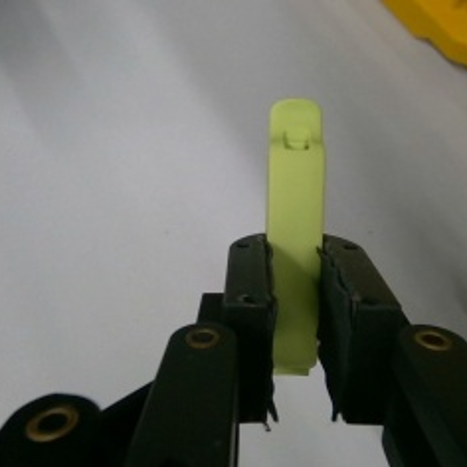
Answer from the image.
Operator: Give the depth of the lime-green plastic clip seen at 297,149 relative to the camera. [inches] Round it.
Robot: It's 3 inches away.
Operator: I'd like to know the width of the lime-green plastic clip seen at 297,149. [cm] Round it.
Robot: About 1 centimeter across.
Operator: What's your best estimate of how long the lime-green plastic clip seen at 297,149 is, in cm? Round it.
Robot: 6 centimeters end to end.
